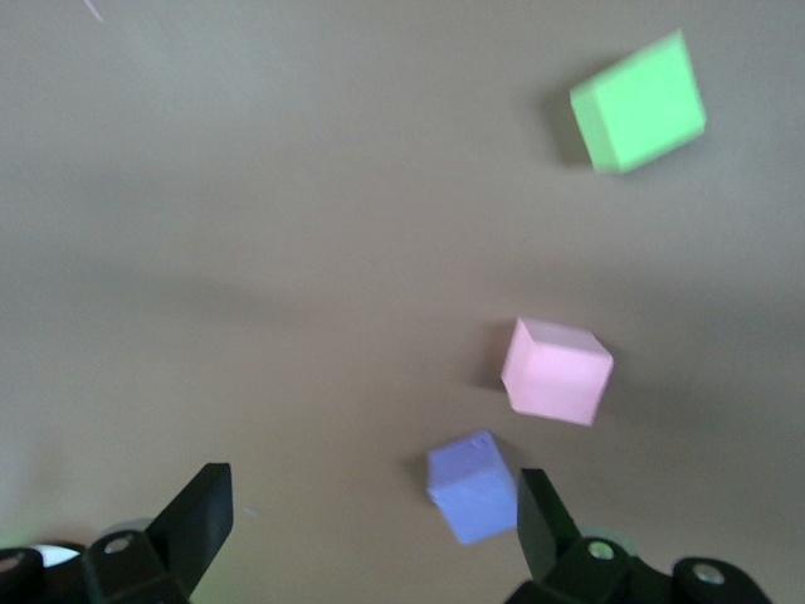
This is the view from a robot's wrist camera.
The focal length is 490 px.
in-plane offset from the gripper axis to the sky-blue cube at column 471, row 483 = Right 64 millimeters, down 106 millimeters.
